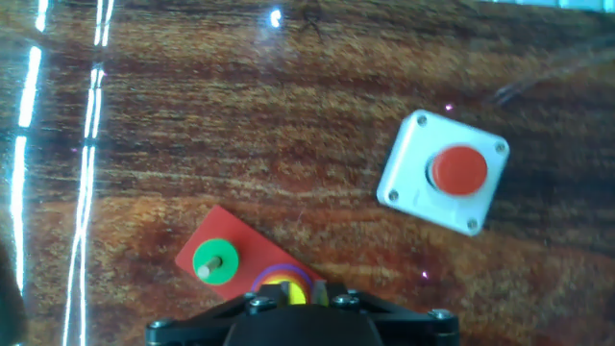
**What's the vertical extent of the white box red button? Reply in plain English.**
I'd say 95 mm.

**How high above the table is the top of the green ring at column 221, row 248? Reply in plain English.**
It reaches 42 mm.

